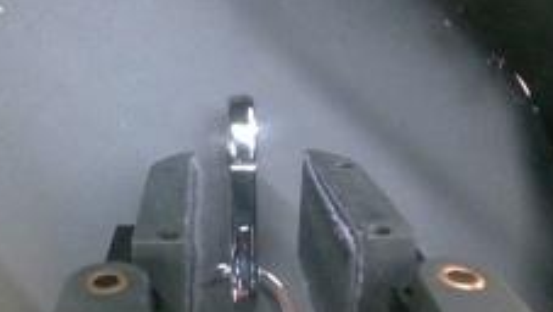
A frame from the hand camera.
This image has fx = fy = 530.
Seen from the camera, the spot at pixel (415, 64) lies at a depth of 14.6 centimetres.
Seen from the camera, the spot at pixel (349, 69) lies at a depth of 14.3 centimetres.
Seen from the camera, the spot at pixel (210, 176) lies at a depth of 13.1 centimetres.
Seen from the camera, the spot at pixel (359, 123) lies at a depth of 14.1 centimetres.
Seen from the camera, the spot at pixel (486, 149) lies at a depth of 14.7 centimetres.
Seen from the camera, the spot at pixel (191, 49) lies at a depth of 13.5 centimetres.
